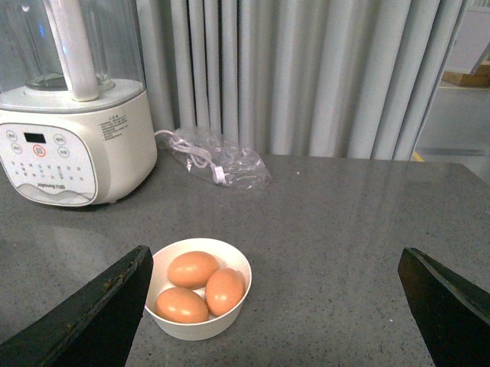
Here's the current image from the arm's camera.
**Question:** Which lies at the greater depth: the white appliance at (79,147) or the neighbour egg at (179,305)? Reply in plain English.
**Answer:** Seen from the camera, of the white appliance at (79,147) and the neighbour egg at (179,305) the further one is the white appliance.

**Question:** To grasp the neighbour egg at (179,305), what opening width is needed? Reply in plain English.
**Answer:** The true width of the neighbour egg at (179,305) is 3.6 cm.

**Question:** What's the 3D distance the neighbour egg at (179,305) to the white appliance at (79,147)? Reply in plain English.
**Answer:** The distance of the neighbour egg at (179,305) from the white appliance at (79,147) is about 27.0 cm.

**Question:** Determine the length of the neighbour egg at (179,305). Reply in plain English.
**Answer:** Measured end to end, the neighbour egg at (179,305) is approximately 5.1 cm.

